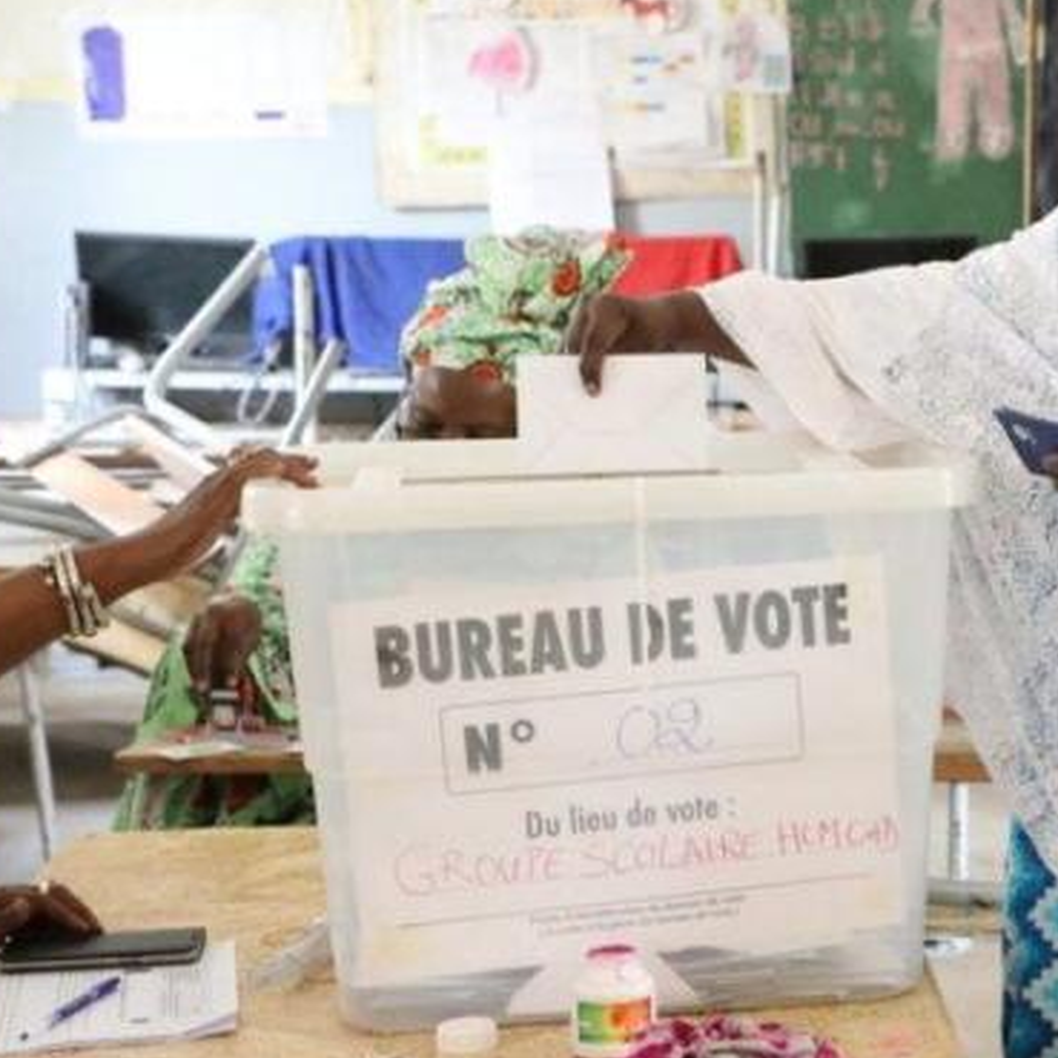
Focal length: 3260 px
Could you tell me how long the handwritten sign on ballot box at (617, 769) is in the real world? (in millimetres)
401 millimetres, roughly.
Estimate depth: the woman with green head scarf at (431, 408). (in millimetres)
The depth is 3600 millimetres.
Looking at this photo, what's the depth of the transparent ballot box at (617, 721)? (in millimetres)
Maybe 2376 millimetres.
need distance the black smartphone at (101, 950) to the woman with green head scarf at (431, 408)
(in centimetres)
That's roughly 110.7 centimetres.
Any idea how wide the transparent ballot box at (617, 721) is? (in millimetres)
Something like 466 millimetres.
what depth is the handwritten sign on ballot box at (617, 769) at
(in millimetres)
Roughly 2382 millimetres from the viewpoint.
